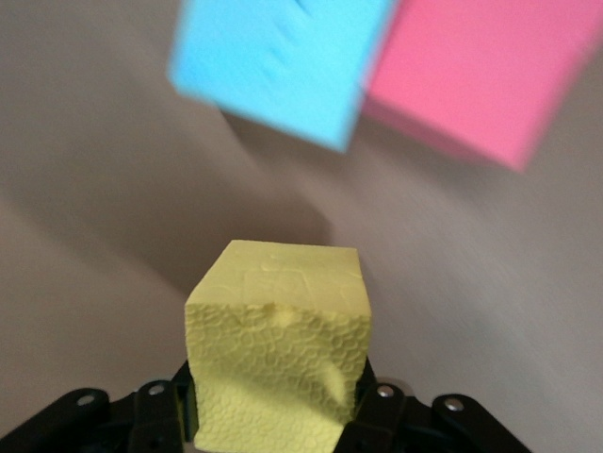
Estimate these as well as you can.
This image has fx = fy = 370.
### So which is further, the spot at (x=187, y=229) or the yellow block located at (x=278, y=349)? Tell me briefly.
Farther: the spot at (x=187, y=229)

### does the spot at (x=236, y=273) exceed 4 inches in distance from the camera
Write 1 for yes and 0 for no.
1

### Along the viewing direction, how far away is the spot at (x=43, y=427)? Answer in a sentence.
I'd say 3.7 inches.

### Depth to the spot at (x=439, y=320), please. Tell me briefly.
Approximately 8.0 inches.

### how far away is the spot at (x=532, y=406) from the camera in this shot
Tell me briefly.
Around 8.5 inches.

### What's the range from the camera to the spot at (x=247, y=272)? Tell me briefly.
5.5 inches, roughly.

### How far does the camera sit from the spot at (x=337, y=176)? Tell me briefly.
About 7.2 inches.

### How distant is the spot at (x=337, y=176) from the spot at (x=187, y=229)? Tell me briefly.
Around 3.3 inches, point to point.

